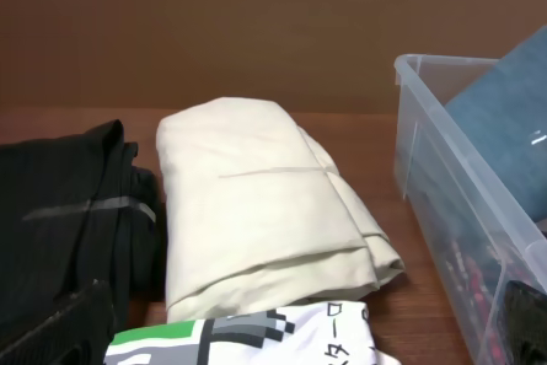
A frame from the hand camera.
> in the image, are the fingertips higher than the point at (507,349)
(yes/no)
yes
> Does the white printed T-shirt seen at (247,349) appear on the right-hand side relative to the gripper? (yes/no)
no
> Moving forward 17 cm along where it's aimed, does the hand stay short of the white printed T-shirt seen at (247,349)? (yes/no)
no
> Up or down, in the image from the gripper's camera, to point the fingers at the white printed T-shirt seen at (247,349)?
down
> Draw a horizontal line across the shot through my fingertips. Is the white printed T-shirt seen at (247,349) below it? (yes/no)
yes
